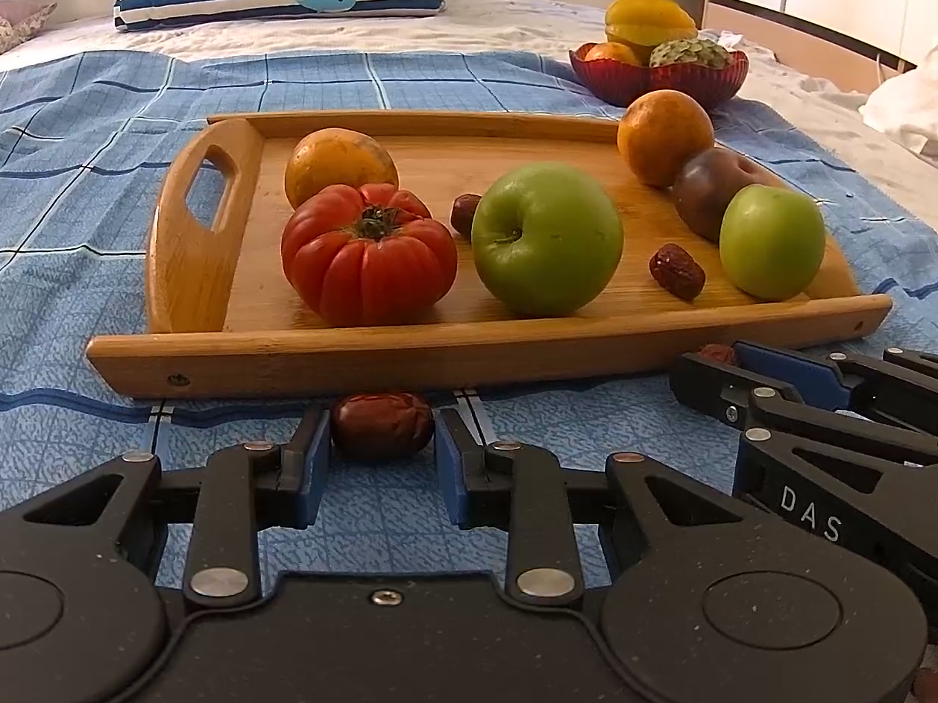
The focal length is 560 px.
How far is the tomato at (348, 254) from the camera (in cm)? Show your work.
Real span ≈ 6.4 cm
Opposite edges: (281, 257), (456, 251)
Span in pixels = √((456 - 281)² + (257 - 251)²) = 175 px
Depth = focal length · real span / span in pixels = 560 · 6.4 / 175 = 20.5 cm
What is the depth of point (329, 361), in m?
0.179
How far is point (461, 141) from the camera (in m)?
0.386
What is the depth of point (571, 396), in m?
0.194
